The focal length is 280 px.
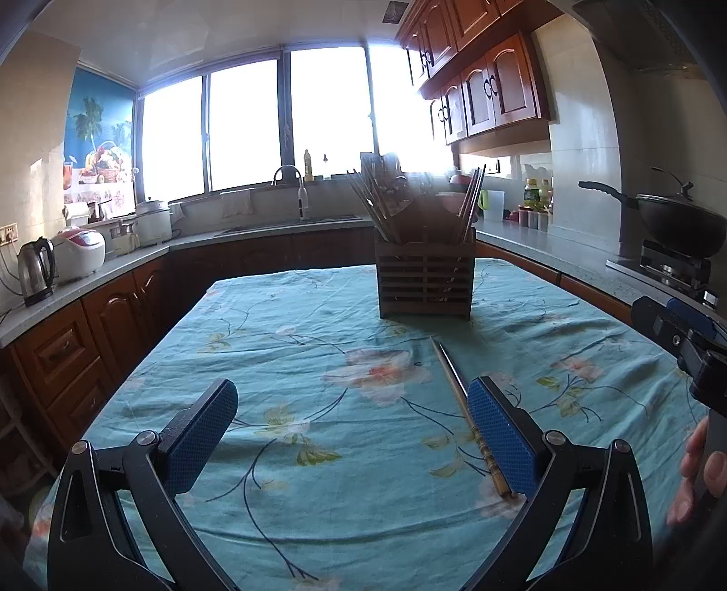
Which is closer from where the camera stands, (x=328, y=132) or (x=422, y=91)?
(x=422, y=91)

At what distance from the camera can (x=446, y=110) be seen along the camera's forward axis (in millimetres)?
1387

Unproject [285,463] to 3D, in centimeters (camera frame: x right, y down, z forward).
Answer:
(-4.9, 12.5, 18.3)

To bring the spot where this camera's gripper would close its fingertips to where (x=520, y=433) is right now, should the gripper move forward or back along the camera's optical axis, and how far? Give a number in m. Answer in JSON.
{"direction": "back", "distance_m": 0.066}

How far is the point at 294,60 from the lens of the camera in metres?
1.57

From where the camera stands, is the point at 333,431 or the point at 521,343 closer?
the point at 333,431

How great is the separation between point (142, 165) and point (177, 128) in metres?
0.43

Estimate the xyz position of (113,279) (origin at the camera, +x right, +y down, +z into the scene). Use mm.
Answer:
(-953, -77, 834)

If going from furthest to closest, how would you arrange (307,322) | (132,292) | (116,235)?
1. (116,235)
2. (132,292)
3. (307,322)

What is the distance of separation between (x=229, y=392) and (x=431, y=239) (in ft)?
1.12

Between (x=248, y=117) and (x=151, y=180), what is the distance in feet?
3.14

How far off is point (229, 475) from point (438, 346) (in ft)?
0.87

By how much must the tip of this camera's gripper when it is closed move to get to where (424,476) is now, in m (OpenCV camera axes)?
(0.053, 0.091, 0.034)

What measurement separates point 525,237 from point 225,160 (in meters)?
2.03

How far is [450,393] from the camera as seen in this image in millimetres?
247

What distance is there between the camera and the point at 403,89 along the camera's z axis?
1710 millimetres

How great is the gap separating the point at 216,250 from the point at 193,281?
0.738 feet

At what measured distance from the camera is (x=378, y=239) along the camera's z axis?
0.39 m

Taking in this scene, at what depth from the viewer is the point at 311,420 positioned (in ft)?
0.75

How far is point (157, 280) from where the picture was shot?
1.17 metres

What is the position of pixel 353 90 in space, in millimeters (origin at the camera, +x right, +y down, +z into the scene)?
(27, -1580, 1706)

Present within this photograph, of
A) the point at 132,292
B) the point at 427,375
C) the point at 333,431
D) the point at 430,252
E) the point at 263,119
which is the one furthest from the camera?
the point at 263,119

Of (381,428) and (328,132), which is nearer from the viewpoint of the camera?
(381,428)

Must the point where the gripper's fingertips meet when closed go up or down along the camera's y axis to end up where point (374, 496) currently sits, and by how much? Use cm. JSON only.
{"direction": "down", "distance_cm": 9.8}

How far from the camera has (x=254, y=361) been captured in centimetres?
32.4

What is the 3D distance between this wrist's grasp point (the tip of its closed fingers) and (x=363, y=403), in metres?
0.13

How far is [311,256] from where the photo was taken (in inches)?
54.31
